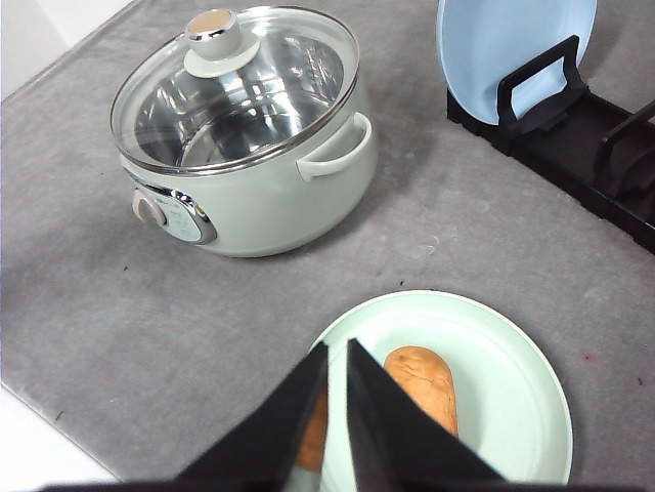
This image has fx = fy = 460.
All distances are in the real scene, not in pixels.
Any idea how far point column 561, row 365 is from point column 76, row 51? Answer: 35.9 inches
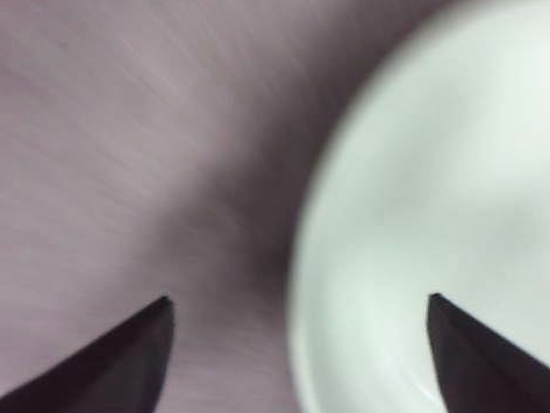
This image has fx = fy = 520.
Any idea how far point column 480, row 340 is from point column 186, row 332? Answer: 4.5 inches
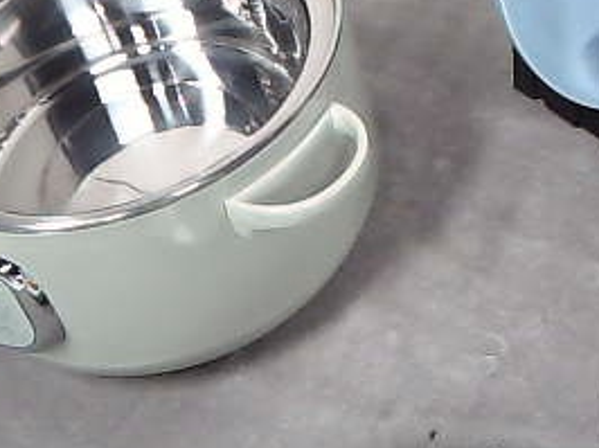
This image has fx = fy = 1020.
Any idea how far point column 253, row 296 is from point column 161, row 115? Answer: 7.2 inches
